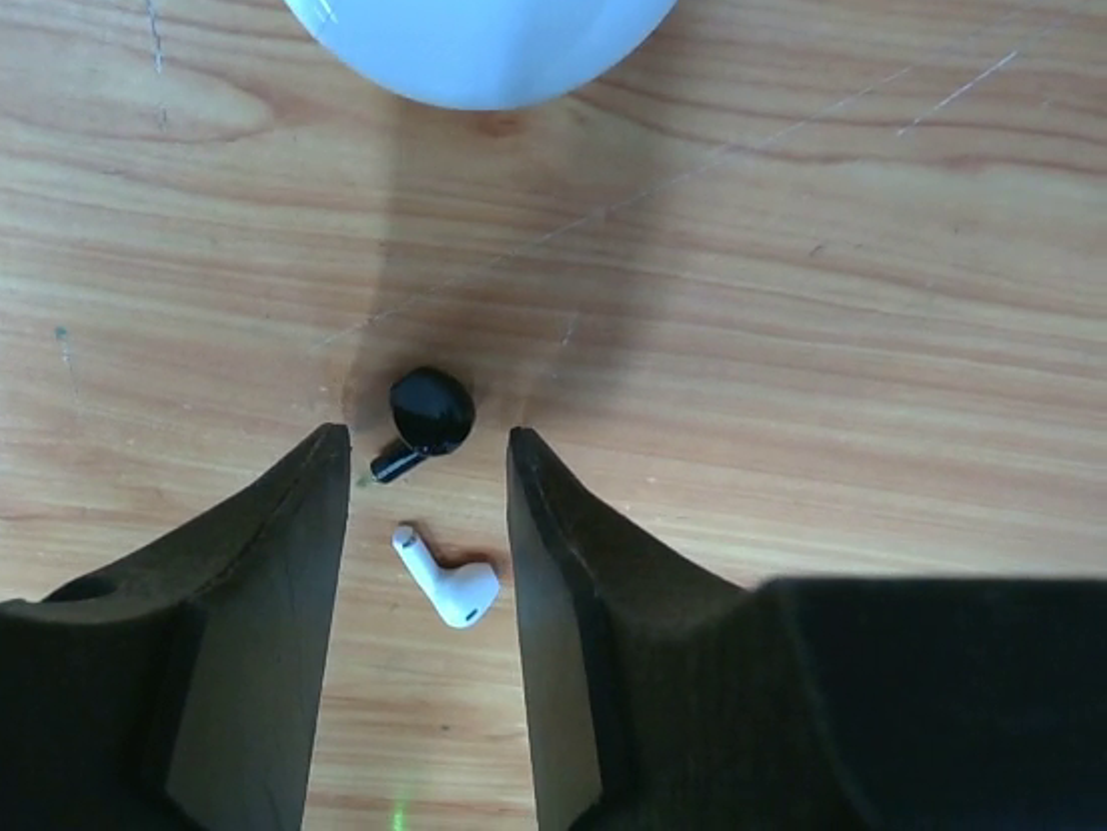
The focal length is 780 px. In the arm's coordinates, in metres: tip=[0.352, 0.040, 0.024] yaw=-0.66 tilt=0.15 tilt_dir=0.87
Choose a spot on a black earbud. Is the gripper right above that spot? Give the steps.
Black earbud: at (433, 409)
Where the gripper would land: (426, 447)
Error right in the image ≈ 0.002 m
Error up in the image ≈ 0.008 m
Image right, in the arm's axes = (cos(yaw), sin(yaw)) = (cos(-0.66), sin(-0.66)) = (0.790, -0.613)
Image up, in the arm's axes = (-sin(yaw), cos(yaw)) = (0.613, 0.790)
Move = error right * image right + error up * image up = 0.002 * (0.790, -0.613) + 0.008 * (0.613, 0.790) = (0.006, 0.005) m
New position = tip + move = (0.352, 0.040) + (0.006, 0.005) = (0.358, 0.045) m
Distance to move = sqrt(0.006^2 + 0.005^2) = 0.008 m
Lined up (within 0.02 m)? 0.008 < 0.02, so yes
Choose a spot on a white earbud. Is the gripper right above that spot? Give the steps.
White earbud: at (463, 591)
Where the gripper would land: (426, 447)
Error right in the image ≈ 0.007 m
Error up in the image ≈ -0.054 m
Image right, in the arm's axes = (cos(yaw), sin(yaw)) = (cos(-0.66), sin(-0.66)) = (0.790, -0.613)
Image up, in the arm's axes = (-sin(yaw), cos(yaw)) = (0.613, 0.790)
Move = error right * image right + error up * image up = 0.007 * (0.790, -0.613) + (-0.054) * (0.613, 0.790) = (-0.028, -0.047) m
New position = tip + move = (0.352, 0.040) + (-0.028, -0.047) = (0.324, -0.007) m
Distance to move = sqrt((-0.028)^2 + (-0.047)^2) = 0.055 m
Lined up (within 0.02 m)? 0.055 >= 0.02, so no
